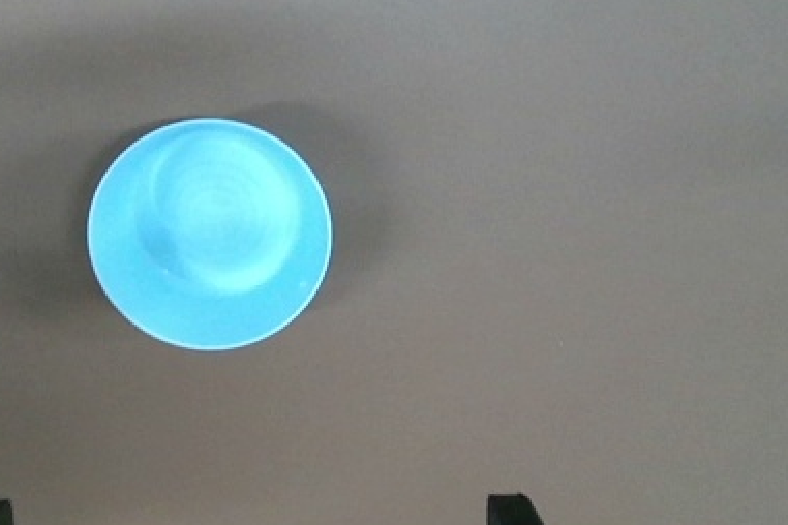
width of the blue bowl located at (209, 218) in cm? Roughly is fine. Return JSON.
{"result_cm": 12}

camera to the blue bowl located at (209, 218) distance pls
(Unit: cm) Roughly is fine. Return JSON.
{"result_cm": 44}

